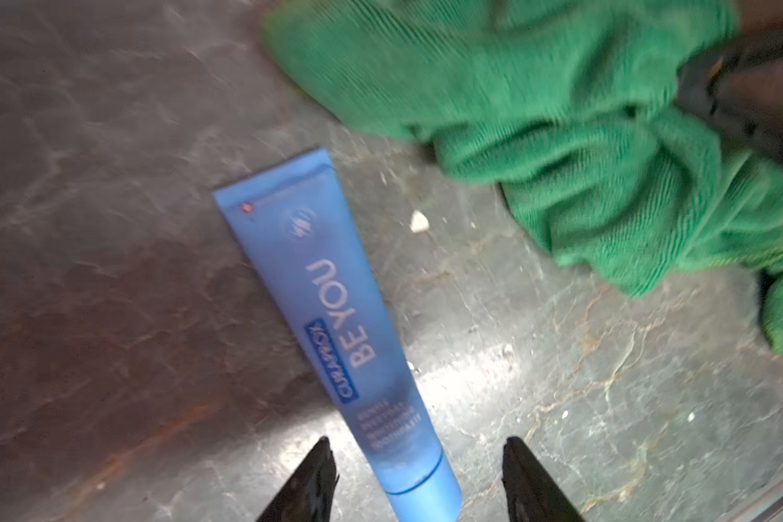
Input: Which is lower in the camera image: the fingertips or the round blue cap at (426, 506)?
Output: The round blue cap at (426, 506) is lower in the camera image.
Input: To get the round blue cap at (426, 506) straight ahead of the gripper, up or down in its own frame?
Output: For pointing at the round blue cap at (426, 506), the required vertical shift in the tool frame is down.
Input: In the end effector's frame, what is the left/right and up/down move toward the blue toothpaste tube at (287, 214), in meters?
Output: The alignment correction needed for the blue toothpaste tube at (287, 214) in gripper coordinates is 0.051 meters to the left and 0.054 meters up.
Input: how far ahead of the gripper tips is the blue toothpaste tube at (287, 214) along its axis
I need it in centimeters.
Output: 5.5 centimeters more.
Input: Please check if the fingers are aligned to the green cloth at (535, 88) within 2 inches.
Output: no
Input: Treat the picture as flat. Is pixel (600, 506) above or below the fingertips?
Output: Pixel (600, 506) appears below the fingertips in the picture.
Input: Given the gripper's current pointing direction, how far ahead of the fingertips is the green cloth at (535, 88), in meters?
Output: 0.058 meters along the approach axis.
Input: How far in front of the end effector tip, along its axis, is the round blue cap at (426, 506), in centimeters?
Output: Around 0.9 centimeters forward.
